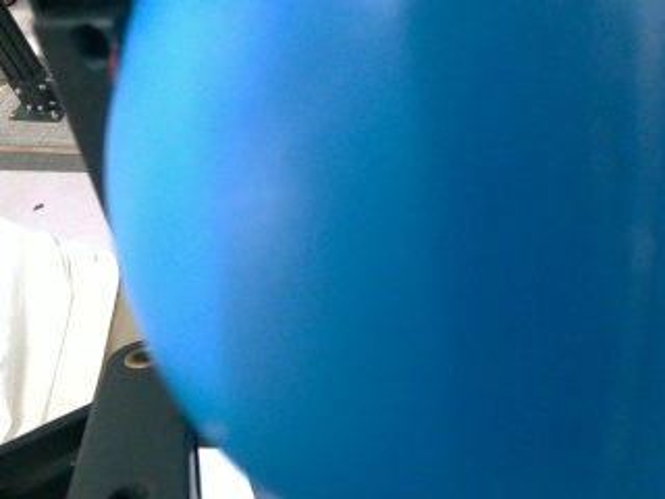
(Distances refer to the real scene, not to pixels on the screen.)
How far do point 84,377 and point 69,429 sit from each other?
0.28 metres

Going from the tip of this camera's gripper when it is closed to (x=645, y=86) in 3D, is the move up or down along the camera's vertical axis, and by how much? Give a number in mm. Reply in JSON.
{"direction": "up", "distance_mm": 22}

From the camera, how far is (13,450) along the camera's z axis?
69mm

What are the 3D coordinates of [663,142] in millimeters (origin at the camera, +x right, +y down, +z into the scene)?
(34, -11, 45)

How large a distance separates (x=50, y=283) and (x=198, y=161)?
345mm

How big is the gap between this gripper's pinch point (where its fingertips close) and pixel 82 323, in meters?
0.30

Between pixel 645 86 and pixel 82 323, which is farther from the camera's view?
pixel 82 323

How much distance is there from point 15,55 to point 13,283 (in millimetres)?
1360

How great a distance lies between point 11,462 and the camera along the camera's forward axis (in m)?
0.07

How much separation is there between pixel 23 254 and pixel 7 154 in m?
1.26

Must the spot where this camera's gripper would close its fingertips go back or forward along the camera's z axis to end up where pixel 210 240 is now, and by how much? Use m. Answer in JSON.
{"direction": "back", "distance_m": 0.064}

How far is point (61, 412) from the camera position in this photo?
0.979 feet

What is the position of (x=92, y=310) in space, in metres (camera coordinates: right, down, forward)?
(-0.182, 0.047, 0.345)

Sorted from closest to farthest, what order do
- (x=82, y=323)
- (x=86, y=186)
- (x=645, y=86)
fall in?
(x=645, y=86) → (x=82, y=323) → (x=86, y=186)

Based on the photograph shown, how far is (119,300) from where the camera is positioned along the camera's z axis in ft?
1.21

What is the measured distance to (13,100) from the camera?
147.6 cm

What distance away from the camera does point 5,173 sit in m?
1.28

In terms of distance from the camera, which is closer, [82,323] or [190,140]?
[190,140]

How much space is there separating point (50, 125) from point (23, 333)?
4.470 feet

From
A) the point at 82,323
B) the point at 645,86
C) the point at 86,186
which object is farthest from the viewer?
the point at 86,186

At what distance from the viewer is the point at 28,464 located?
68 millimetres

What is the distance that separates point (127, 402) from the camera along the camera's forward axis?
70mm

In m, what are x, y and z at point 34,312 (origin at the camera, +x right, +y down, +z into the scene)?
(-0.202, 0.043, 0.308)

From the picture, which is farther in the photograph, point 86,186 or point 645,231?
point 86,186

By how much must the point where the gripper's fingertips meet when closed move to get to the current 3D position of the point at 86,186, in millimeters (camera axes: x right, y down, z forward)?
(-685, -181, 1133)

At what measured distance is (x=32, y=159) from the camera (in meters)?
1.31

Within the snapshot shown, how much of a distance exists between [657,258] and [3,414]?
0.33 meters
